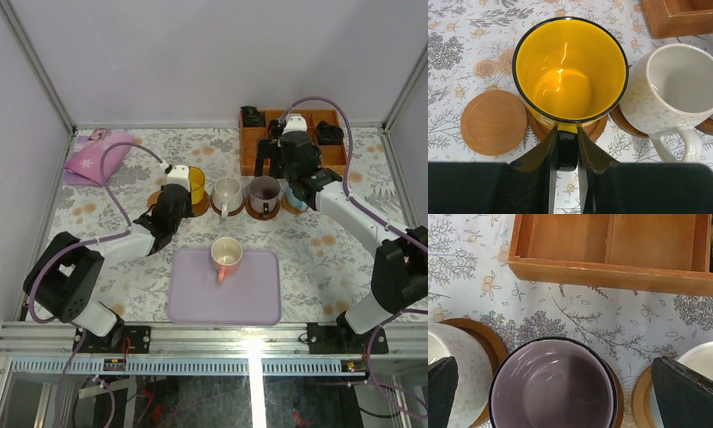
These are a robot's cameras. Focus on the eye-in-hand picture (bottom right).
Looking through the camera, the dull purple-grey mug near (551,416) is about twelve inches away.
